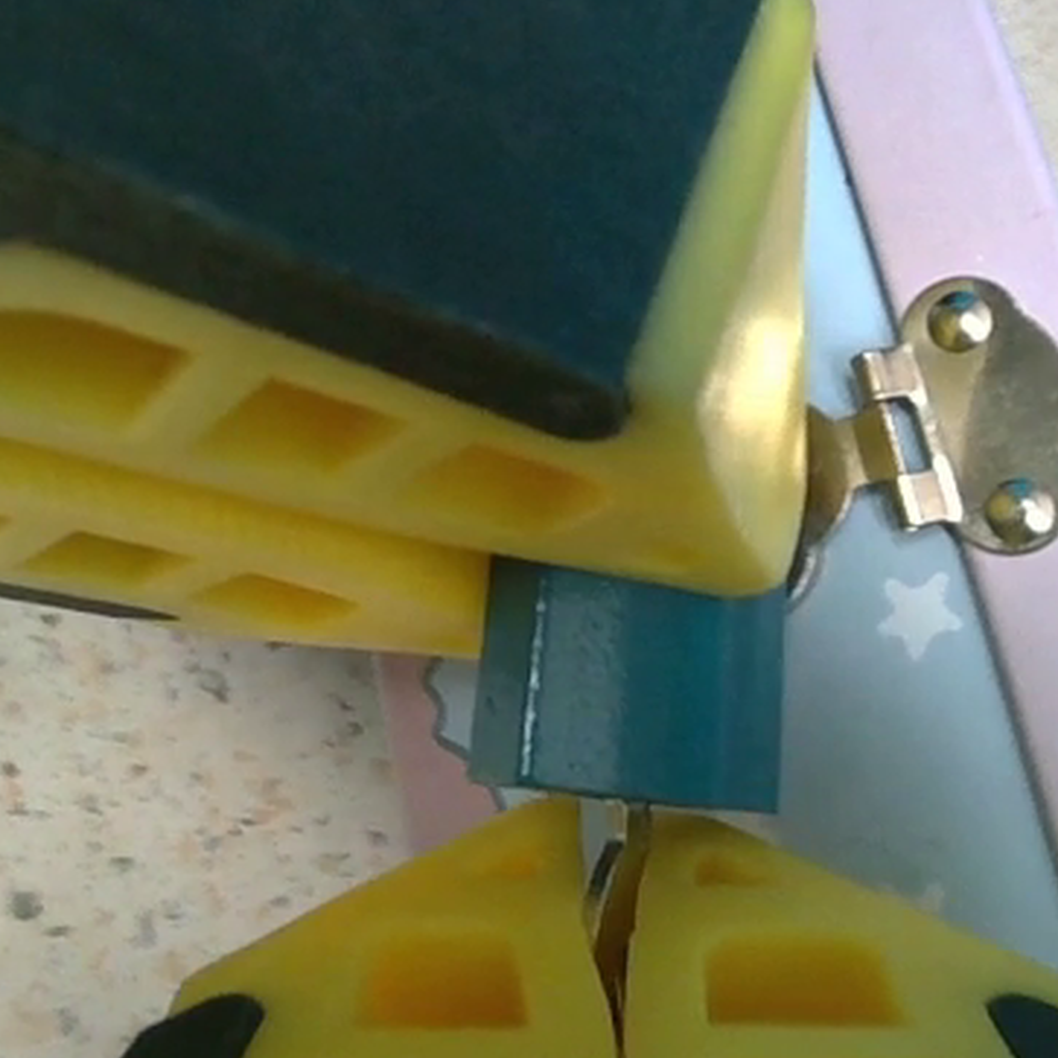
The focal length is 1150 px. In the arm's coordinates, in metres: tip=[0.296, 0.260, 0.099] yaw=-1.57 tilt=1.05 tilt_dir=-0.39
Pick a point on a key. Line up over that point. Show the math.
Key: at (610, 846)
Going straight down, the gripper lands at: (621, 872)
Offset right in the image ≈ -0.007 m
Offset up in the image ≈ 0.001 m
Image right, in the arm's axes = (cos(yaw), sin(yaw)) = (cos(-1.57), sin(-1.57)) = (0.001, -1.000)
Image up, in the arm's axes = (-sin(yaw), cos(yaw)) = (1.000, 0.001)
Move = offset right × image right + offset up × image up = -0.007 × (0.001, -1.000) + 0.001 × (1.000, 0.001) = (0.001, 0.007) m
Goal = tip + move = (0.296, 0.260) + (0.001, 0.007) = (0.297, 0.267) m
Distance to move = √(0.001² + 0.007²) = 0.007 m
Already lined up (within 0.02 m)? 0.007 < 0.02, so yes
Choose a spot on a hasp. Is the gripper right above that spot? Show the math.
Hasp: at (980, 415)
Going straight down, the gripper lands at: (621, 872)
Offset right in the image ≈ 0.019 m
Offset up in the image ≈ 0.036 m
Image right, in the arm's axes = (cos(yaw), sin(yaw)) = (cos(-1.57), sin(-1.57)) = (0.001, -1.000)
Image up, in the arm's axes = (-sin(yaw), cos(yaw)) = (1.000, 0.001)
Move = offset right × image right + offset up × image up = 0.019 × (0.001, -1.000) + 0.036 × (1.000, 0.001) = (0.036, -0.019) m
Goal = tip + move = (0.296, 0.260) + (0.036, -0.019) = (0.332, 0.241) m
Distance to move = √(0.036² + (-0.019)²) = 0.041 m
Lined up (within 0.02 m)? 0.041 ≥ 0.02, so no
